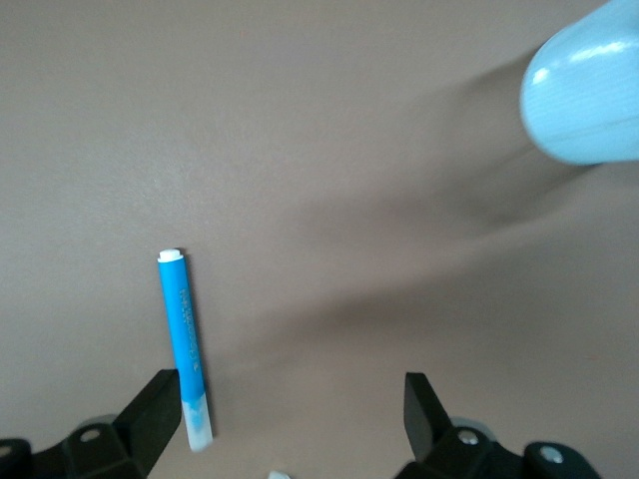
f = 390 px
Which sits further from the lens, the cup or the marker?

The marker.

Actual length of the marker, please. (in centimeters)

Approx. 13.6cm.

Could you work out the distance between the marker at pixel (186, 349) and the cup at pixel (585, 95) in centimeters?

Approx. 25.7cm.

